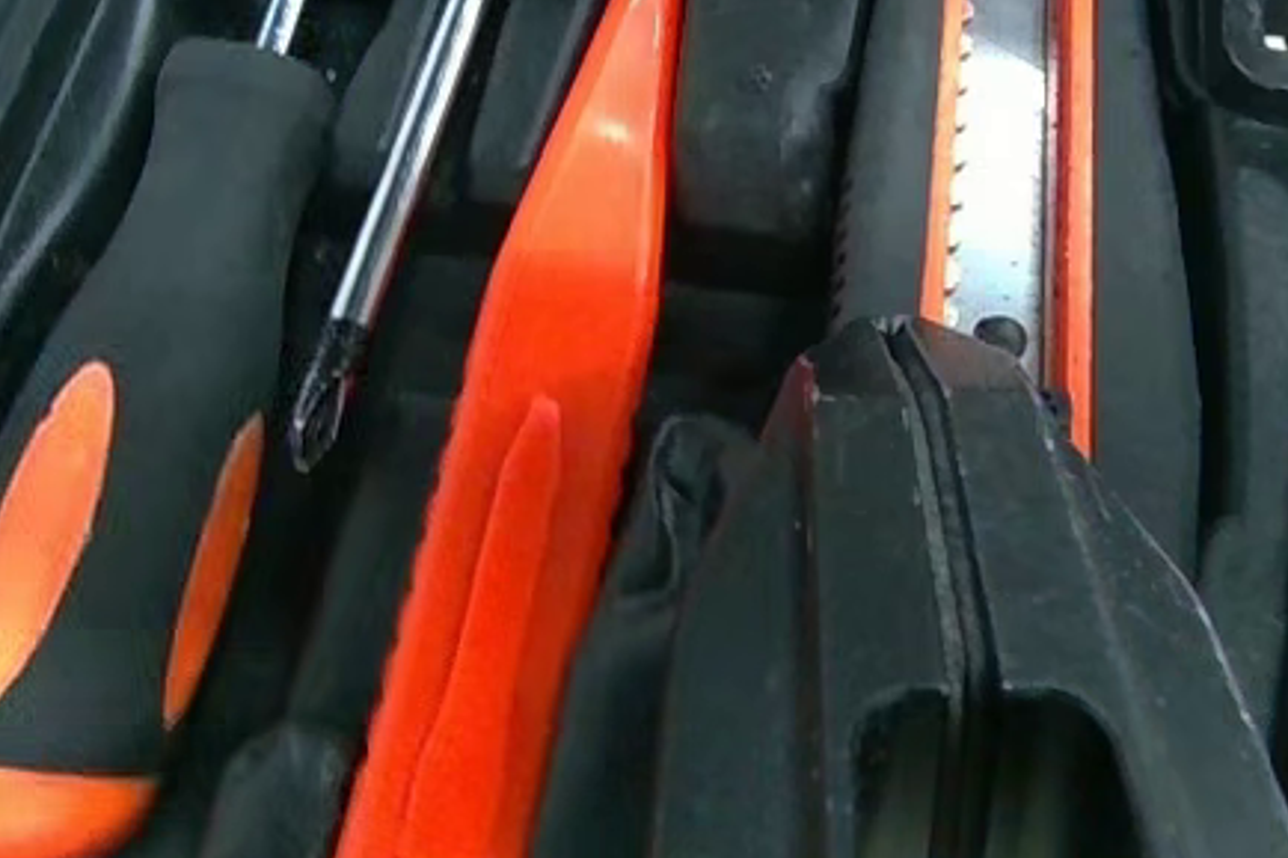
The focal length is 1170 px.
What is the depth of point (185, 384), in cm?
11.4
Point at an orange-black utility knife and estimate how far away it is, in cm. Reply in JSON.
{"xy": [1001, 34], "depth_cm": 12.6}
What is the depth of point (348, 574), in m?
0.111
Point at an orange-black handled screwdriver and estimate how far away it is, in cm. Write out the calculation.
Position in the image: (87, 565)
Edges: (43, 349), (262, 422)
Apparent size = √((262 − 43)² + (422 − 349)²) = 231 px
Actual size ≈ 2.2 cm
Depth = focal length × actual size ÷ apparent size = 1170 × 2.2 ÷ 231 = 11.1 cm
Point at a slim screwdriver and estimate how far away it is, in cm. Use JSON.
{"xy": [428, 149], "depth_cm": 12.6}
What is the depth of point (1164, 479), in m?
0.105
